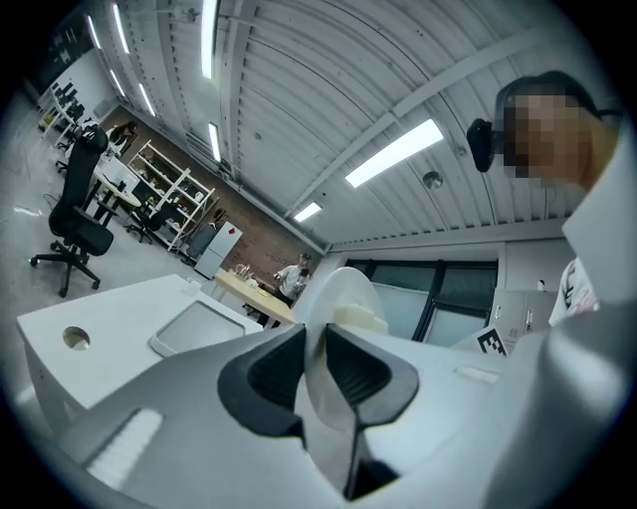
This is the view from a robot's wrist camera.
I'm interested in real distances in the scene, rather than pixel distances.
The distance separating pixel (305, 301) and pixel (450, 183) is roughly 13.3 feet.
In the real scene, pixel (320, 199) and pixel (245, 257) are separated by 8.6 feet, point to point.
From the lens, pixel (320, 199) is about 9.7 feet away.
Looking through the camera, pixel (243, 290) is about 4.5 feet away.
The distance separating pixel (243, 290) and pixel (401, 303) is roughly 8.0 feet.
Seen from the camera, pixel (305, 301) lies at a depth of 13.6 feet.
